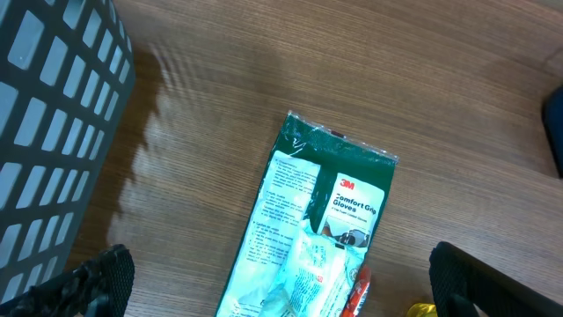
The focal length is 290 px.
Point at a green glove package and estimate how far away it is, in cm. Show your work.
Position in the image: (327, 177)
Endpoints: (252, 213), (365, 252)
Size in pixels = √((365 - 252)² + (252 - 213)²) = 120 px
Real size ≈ 12.4 cm
Distance = focal length · real size / size in pixels = 290 · 12.4 / 120 = 30.0 cm
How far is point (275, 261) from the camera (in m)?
0.283
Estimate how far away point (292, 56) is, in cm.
33.2
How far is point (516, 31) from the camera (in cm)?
37.9
